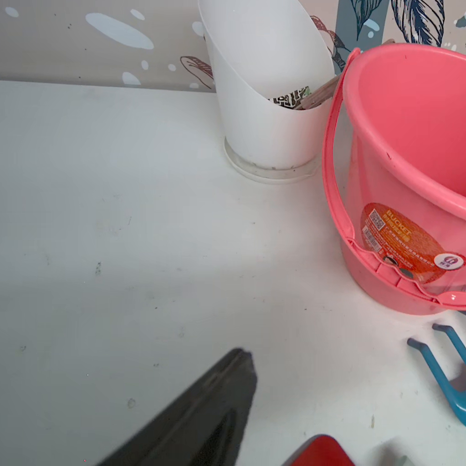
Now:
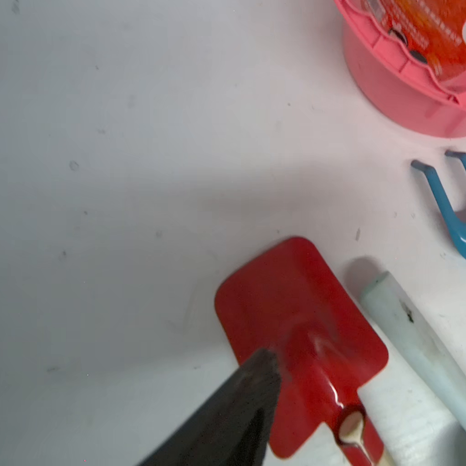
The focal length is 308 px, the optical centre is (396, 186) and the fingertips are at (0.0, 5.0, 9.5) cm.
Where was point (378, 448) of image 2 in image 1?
out of view
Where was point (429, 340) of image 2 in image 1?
out of view
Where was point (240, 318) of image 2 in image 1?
out of view
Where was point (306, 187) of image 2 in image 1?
[323, 383]
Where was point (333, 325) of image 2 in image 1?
out of view
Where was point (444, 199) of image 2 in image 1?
[439, 371]
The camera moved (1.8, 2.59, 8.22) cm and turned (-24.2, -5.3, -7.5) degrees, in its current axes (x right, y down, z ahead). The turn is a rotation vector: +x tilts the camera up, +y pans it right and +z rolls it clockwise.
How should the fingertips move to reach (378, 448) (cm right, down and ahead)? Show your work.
Match in image 1: out of view, so can't triangulate
Depth ≈ 15.8 cm
Right of the camera ≈ -0.9 cm
Down from the camera ≈ 12.6 cm
Offset = (right, down, depth) - fingertips = (-0.9, 12.6, 15.8) - (0.0, 5.0, 9.5) = (-0.9, 7.6, 6.3) cm
Would the fingertips close on that exact spot? no
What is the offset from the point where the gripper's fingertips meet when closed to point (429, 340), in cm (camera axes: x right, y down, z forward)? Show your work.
Match in image 1: out of view, so can't triangulate
Depth ≈ 18.1 cm
Right of the camera ≈ 2.0 cm
Down from the camera ≈ 8.5 cm
Offset = (right, down, depth) - fingertips = (2.0, 8.5, 18.1) - (0.0, 5.0, 9.5) = (2.0, 3.5, 8.6) cm
Would the fingertips close on that exact spot? no
